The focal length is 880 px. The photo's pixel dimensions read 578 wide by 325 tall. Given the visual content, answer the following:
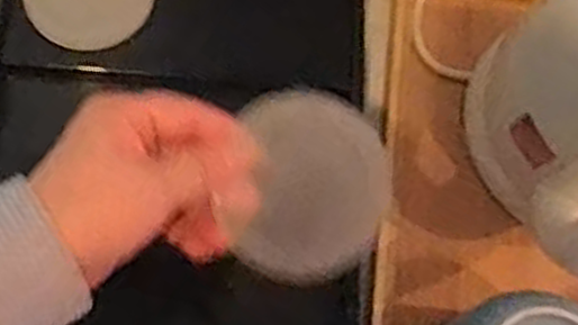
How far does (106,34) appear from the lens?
20.20 inches

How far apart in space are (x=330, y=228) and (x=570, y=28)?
6.63 inches

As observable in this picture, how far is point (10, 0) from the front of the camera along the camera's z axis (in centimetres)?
51.1

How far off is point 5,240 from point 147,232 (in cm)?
5.8

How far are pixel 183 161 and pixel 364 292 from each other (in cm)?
16.9

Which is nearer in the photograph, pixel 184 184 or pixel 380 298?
pixel 184 184

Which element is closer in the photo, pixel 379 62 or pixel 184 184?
pixel 184 184

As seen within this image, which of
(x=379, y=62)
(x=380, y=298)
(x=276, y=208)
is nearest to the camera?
(x=276, y=208)

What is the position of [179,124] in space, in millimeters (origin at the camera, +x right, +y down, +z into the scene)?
(-47, -16, 372)

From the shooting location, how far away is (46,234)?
0.333 metres

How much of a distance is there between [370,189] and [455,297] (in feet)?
0.484

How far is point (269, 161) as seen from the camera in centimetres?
37.9

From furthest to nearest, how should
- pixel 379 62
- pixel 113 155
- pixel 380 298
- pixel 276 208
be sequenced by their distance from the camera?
pixel 379 62, pixel 380 298, pixel 276 208, pixel 113 155

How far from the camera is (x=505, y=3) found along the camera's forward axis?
0.555 metres

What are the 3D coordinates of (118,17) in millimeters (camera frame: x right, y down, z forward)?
(-101, -86, 513)

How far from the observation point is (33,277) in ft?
1.090

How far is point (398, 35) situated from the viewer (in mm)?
554

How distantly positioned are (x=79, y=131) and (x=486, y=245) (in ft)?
0.866

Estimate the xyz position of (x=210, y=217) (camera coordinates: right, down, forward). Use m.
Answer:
(-0.034, 0.024, 0.386)

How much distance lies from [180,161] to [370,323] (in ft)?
0.572

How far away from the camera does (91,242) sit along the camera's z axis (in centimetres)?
34.2

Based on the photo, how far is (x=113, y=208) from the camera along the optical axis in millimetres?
346

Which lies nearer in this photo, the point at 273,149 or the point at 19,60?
the point at 273,149
